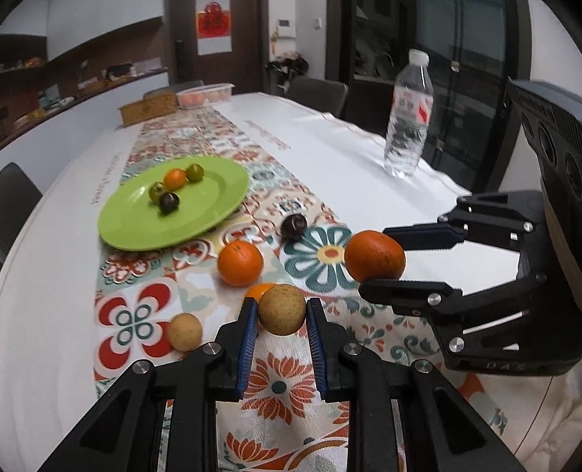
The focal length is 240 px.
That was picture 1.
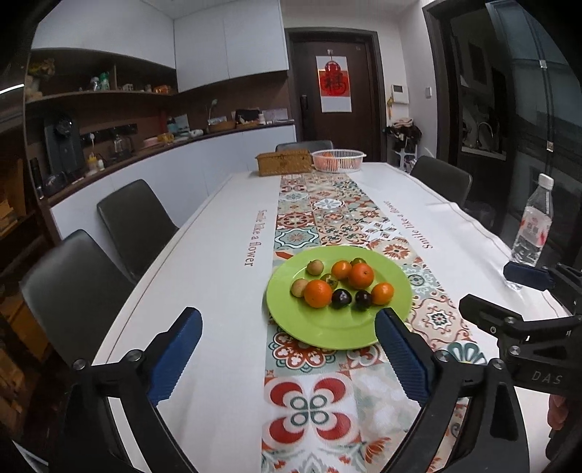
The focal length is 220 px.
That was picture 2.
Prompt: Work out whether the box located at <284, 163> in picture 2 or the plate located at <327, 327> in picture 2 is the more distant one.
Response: box

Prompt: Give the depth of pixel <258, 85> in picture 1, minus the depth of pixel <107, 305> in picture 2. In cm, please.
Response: 157.0

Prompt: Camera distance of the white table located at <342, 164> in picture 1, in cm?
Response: 39.5

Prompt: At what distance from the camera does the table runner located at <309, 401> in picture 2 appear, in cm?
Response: 20.0

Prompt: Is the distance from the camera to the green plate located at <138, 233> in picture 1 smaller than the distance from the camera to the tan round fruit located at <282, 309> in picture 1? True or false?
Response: false

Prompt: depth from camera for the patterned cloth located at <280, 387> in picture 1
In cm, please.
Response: 13.8

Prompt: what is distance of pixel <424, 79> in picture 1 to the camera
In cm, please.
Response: 26.2

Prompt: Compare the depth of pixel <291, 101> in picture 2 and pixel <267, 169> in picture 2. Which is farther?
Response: pixel <291, 101> in picture 2

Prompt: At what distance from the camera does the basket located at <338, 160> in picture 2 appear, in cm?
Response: 91.3

